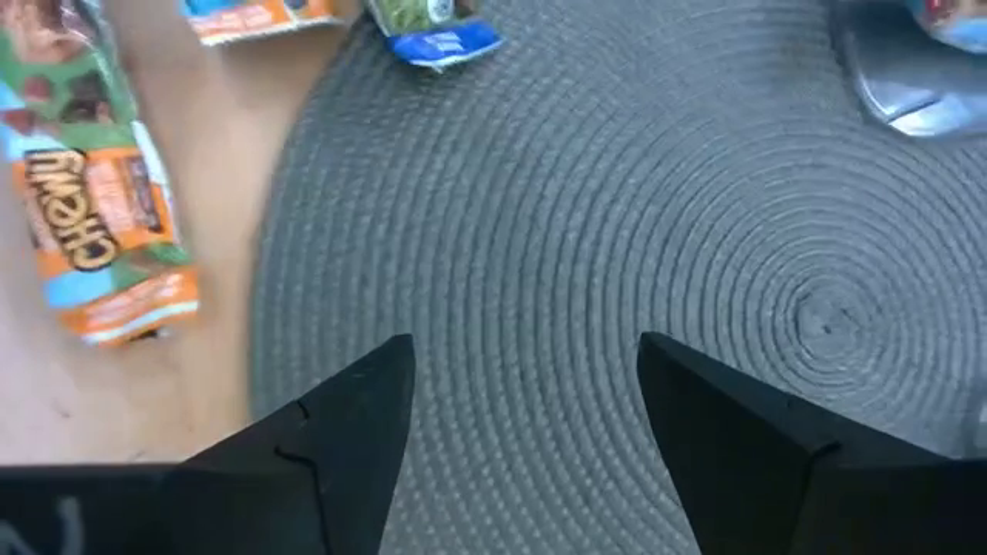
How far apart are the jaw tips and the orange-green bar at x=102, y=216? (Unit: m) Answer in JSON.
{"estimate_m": 0.118}

